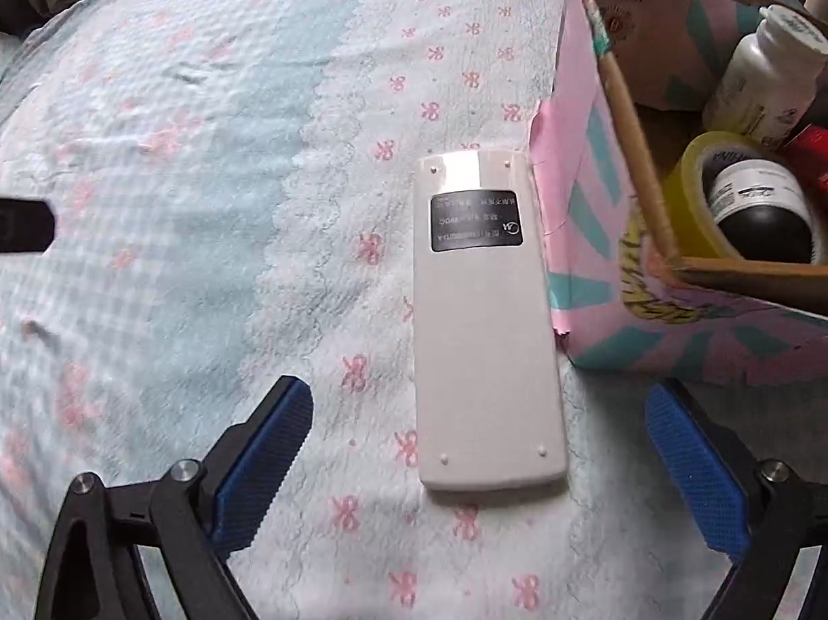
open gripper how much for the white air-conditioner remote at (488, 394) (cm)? About 5.5 cm
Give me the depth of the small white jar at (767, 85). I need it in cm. About 15.1 cm
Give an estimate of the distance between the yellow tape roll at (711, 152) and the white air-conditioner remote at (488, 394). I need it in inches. About 5.9 in
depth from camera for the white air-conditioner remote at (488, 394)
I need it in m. About 0.156 m
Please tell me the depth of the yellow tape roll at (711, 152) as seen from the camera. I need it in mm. About 170 mm
